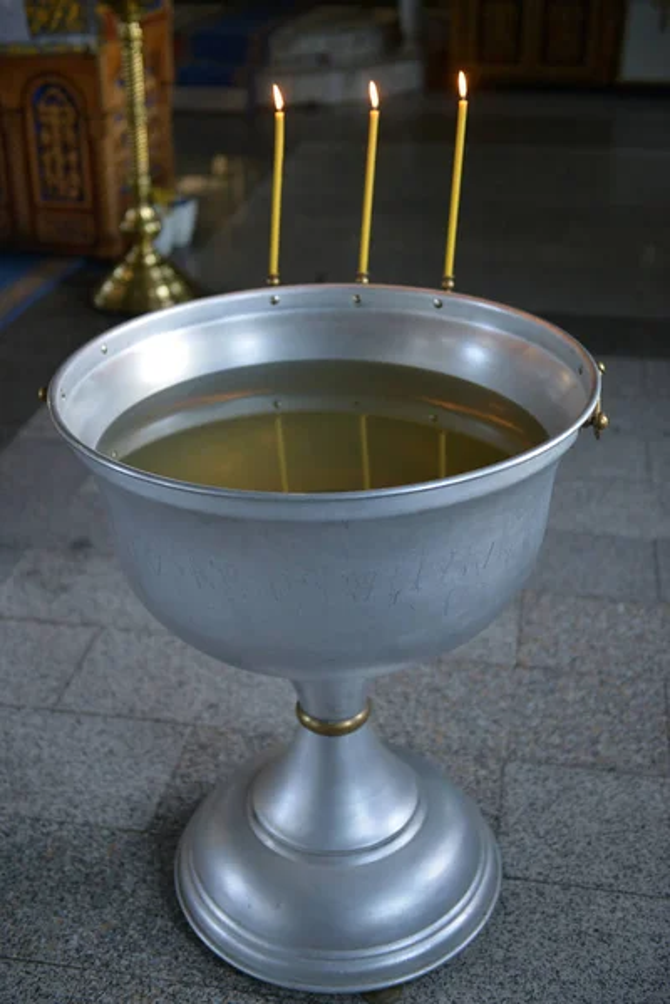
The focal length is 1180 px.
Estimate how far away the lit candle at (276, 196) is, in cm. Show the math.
Endpoints: (278, 86), (276, 285)
Real size ≈ 25.7 cm
Apparent size = sqrt((278 - 276)^2 + (285 - 86)^2) = 199 px
Distance from the camera = focal length * real size / apparent size = 1180 * 25.7 / 199 = 152.4 cm
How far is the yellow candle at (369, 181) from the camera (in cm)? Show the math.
Endpoints: (375, 82), (362, 283)
Real size ≈ 26.5 cm
Apparent size = sqrt((375 - 362)^2 + (283 - 82)^2) = 201 px
Distance from the camera = focal length * real size / apparent size = 1180 * 26.5 / 201 = 155.6 cm
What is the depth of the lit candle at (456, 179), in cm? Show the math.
Endpoints: (464, 71), (448, 290)
Real size ≈ 27.6 cm
Apparent size = sqrt((464 - 448)^2 + (290 - 71)^2) = 220 px
Distance from the camera = focal length * real size / apparent size = 1180 * 27.6 / 220 = 148.0 cm
